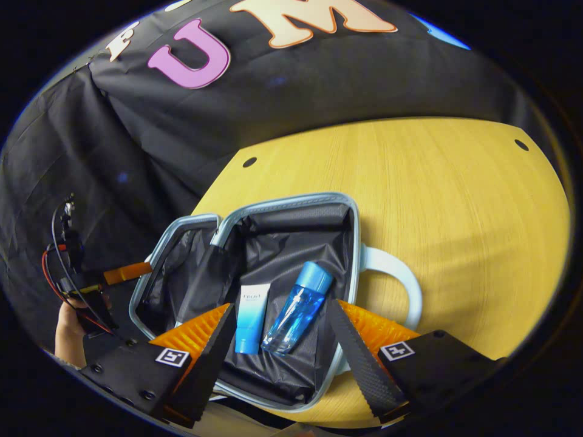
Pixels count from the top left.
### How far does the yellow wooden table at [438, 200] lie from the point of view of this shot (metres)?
0.270 m

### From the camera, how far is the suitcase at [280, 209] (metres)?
0.307 m

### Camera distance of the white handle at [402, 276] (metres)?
0.202 m

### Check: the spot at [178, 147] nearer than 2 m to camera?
Yes

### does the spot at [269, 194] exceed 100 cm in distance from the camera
No

